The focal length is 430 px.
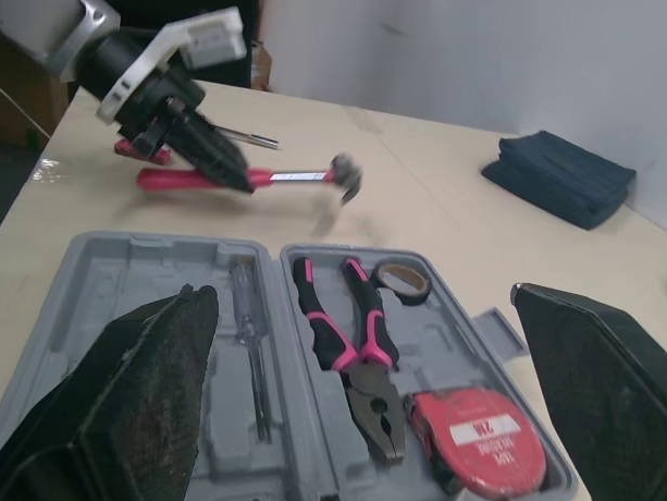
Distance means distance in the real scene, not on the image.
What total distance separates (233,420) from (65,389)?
148 mm

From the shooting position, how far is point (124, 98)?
29.1 cm

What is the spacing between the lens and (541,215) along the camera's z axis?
22.29 inches

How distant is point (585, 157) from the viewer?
2.272ft

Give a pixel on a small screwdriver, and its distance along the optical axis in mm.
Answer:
(252, 352), 232 mm

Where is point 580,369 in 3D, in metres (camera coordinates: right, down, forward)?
(0.043, 0.021, 0.073)

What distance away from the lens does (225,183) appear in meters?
0.34

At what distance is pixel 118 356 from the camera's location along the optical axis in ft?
0.21

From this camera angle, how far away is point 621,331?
67 mm

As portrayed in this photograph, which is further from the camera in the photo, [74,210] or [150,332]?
[74,210]

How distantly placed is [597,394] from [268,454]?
0.506 feet

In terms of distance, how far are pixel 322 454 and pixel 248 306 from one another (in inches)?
4.05

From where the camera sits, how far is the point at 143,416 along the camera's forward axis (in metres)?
0.06

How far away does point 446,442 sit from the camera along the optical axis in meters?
0.20

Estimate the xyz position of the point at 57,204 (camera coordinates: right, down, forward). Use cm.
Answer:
(-20.5, -3.4, 32.0)

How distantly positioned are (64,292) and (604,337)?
24.3 centimetres

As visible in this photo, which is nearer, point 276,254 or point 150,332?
point 150,332
